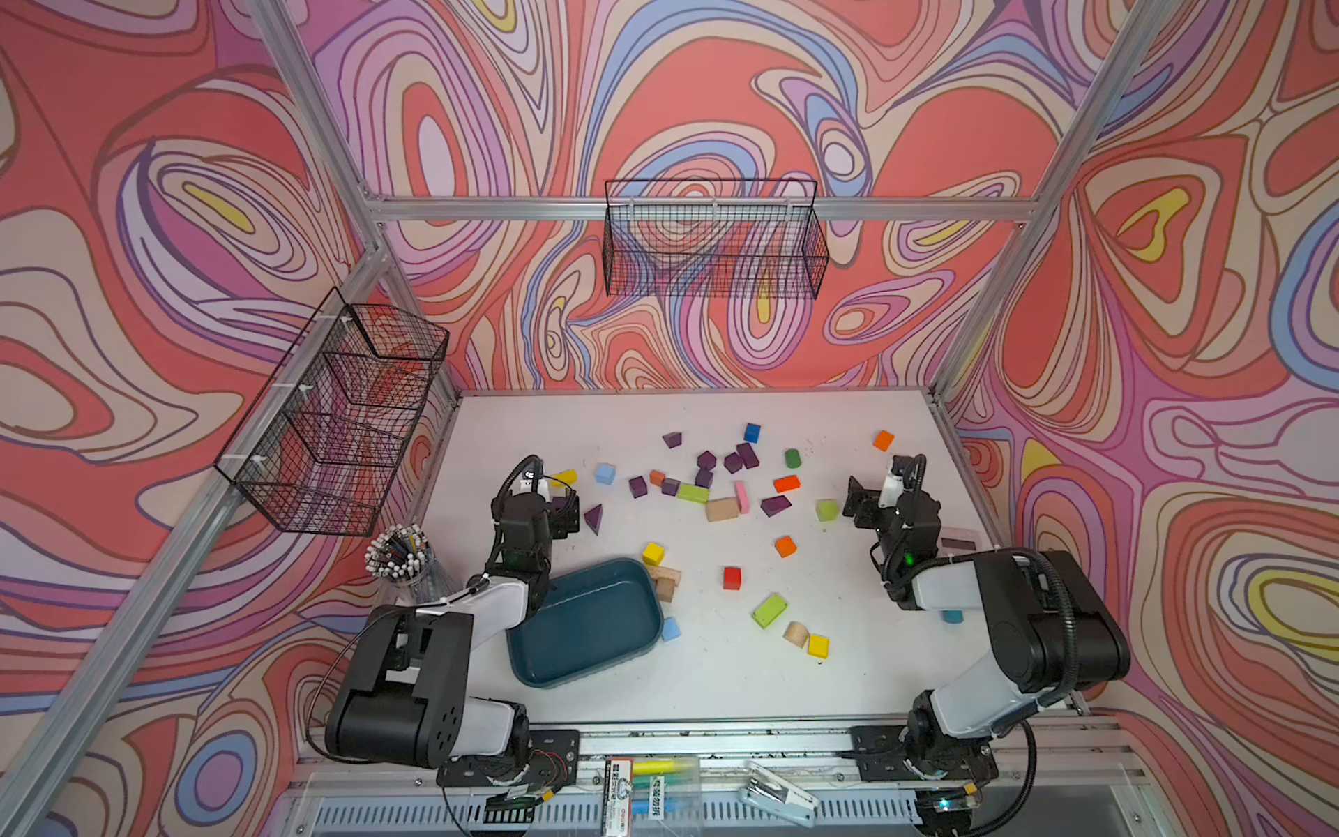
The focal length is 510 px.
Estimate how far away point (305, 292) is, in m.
0.779
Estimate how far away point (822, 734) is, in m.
0.784
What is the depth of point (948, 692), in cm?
62.9
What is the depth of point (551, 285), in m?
1.052
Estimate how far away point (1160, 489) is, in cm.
69.7
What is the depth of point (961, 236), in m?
0.974
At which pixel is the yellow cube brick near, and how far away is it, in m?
(819, 646), 0.850 m
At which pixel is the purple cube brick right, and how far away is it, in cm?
(749, 457), 109.6 cm
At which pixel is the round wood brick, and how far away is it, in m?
(796, 632), 0.861 m
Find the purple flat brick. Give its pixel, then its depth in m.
(771, 506), 1.018 m
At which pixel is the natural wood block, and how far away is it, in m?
(717, 510), 1.016 m
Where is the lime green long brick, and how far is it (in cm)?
(699, 494), 104.4 cm
